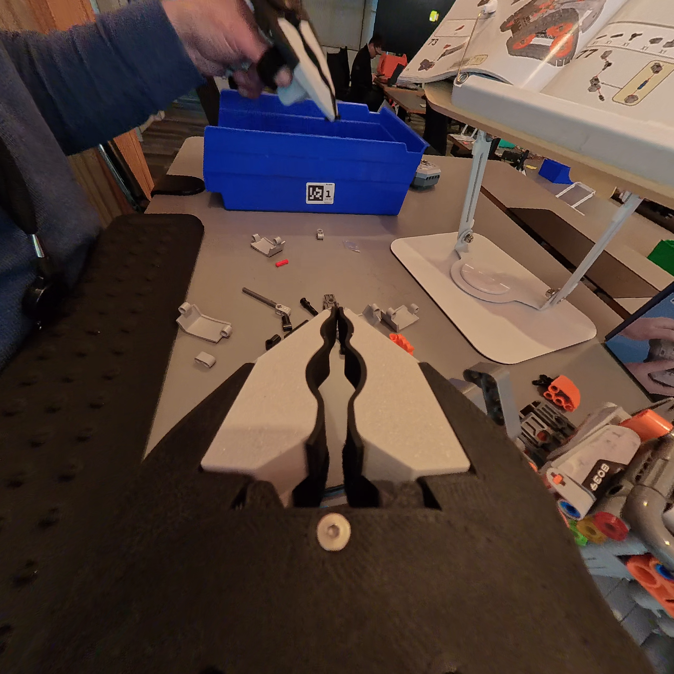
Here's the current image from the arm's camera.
- Distance of the spot at pixel column 403, row 78 from the lens (cm)? Reply in plain English.
- Seen from the camera, the spot at pixel column 403, row 78 lies at a depth of 32.4 centimeters.
- Guess how far the spot at pixel column 487, row 261 is from the lens. (in cm) Reply in plain English.
- From the viewpoint of this photo, the spot at pixel column 487, row 261 is 38.2 centimeters away.
- The spot at pixel column 584, row 298: less than 90 centimeters from camera? (Y/N)
- Y
- Between the spot at pixel column 276, row 368 and the spot at pixel column 112, row 256, which is further from where the shot was taken? Reply in plain English.
- Of the two, the spot at pixel column 112, row 256 and the spot at pixel column 276, row 368, the farther is the spot at pixel column 112, row 256.
- Estimate the camera's range to the spot at pixel column 615, row 199. (in cm) Reply in plain English.
- The estimated depth of the spot at pixel column 615, row 199 from the camera is 164.0 centimeters.
